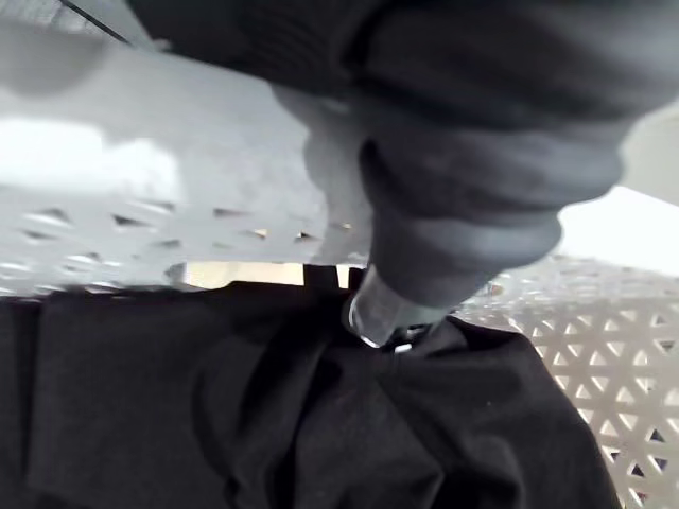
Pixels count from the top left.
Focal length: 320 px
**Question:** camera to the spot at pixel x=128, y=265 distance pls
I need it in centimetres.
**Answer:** About 9.4 centimetres.

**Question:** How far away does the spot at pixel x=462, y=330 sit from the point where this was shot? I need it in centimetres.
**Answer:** The depth is 12.3 centimetres.

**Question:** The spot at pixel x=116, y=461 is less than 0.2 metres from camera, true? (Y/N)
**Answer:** Y

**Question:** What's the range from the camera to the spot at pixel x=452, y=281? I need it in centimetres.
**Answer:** Maybe 7.2 centimetres.

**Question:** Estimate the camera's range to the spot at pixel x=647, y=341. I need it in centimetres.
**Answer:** It's roughly 18.5 centimetres from the lens.

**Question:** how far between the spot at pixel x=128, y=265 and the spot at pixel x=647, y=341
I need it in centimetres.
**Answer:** The distance is about 25.9 centimetres.

